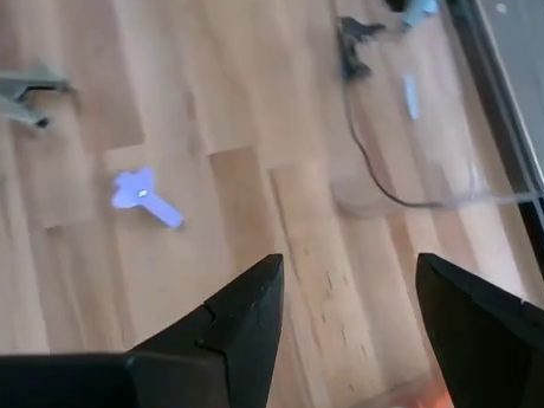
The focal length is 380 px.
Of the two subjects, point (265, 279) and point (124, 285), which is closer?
point (265, 279)

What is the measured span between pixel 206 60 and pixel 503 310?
0.317 m

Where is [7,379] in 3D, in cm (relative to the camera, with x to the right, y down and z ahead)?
(-2.4, 1.6, 3.9)

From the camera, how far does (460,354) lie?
76 millimetres

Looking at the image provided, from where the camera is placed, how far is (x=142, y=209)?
0.302 metres

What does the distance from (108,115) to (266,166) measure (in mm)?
128

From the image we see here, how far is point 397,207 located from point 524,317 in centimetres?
27.7

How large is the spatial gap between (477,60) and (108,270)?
386 millimetres

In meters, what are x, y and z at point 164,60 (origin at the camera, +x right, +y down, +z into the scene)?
(-0.087, -0.118, 0.327)

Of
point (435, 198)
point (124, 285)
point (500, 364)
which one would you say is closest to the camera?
point (500, 364)

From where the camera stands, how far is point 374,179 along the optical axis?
0.333m

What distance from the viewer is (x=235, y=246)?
306mm

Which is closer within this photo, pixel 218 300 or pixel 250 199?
pixel 218 300

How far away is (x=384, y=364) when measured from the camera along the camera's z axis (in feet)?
0.997

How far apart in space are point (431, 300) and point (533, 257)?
33.0 cm

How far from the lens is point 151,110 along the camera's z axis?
1.041 feet

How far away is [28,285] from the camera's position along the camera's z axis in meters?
0.282

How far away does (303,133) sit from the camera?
33.2 centimetres

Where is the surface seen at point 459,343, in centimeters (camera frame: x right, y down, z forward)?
(4.0, 3.0, 7.7)

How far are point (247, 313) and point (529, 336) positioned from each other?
0.048m

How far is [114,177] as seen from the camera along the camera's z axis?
0.303 metres

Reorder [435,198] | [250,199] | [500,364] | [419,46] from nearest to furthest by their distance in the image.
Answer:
[500,364] → [250,199] → [435,198] → [419,46]

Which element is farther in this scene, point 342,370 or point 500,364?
point 342,370
